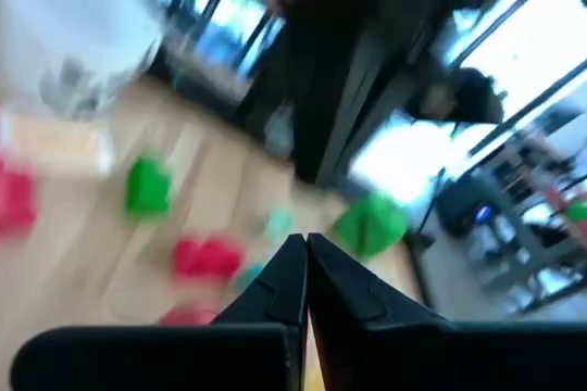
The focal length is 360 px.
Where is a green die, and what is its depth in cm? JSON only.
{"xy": [371, 227], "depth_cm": 52.0}
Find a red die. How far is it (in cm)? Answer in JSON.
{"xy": [1, 206], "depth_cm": 25.0}
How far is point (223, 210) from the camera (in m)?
0.43
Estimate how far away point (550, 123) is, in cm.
354.2
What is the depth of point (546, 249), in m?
2.96
